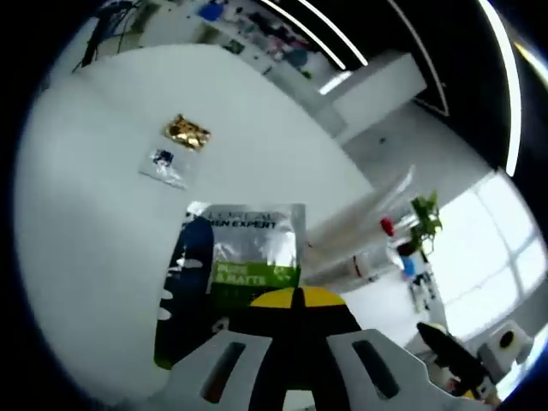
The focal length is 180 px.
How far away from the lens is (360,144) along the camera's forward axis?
3013mm

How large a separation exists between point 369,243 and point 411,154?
281.4cm

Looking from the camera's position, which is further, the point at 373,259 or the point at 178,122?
the point at 178,122

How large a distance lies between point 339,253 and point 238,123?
0.296 metres

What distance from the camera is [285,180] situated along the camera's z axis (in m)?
0.336

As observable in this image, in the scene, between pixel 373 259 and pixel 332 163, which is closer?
pixel 373 259

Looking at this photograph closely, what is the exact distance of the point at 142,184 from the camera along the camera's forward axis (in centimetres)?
12.9

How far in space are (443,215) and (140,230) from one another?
2.557 m

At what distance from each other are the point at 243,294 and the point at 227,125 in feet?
0.935

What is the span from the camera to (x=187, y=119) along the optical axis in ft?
0.706

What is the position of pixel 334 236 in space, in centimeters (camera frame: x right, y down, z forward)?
(5.1, 3.1, 21.2)

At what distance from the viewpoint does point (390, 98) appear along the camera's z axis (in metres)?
2.019

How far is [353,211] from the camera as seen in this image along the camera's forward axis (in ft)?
0.630

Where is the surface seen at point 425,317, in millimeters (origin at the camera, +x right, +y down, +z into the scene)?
(1044, 829, 936)

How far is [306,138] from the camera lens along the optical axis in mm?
607

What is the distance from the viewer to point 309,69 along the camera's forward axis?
13.815ft

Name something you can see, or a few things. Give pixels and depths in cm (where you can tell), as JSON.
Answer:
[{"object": "sachet", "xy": [244, 261], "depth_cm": 13.2}, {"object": "small clear packet", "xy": [164, 164]}, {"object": "gold foil packet", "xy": [188, 133], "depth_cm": 20.6}]

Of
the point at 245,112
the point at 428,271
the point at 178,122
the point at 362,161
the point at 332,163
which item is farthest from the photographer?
the point at 362,161
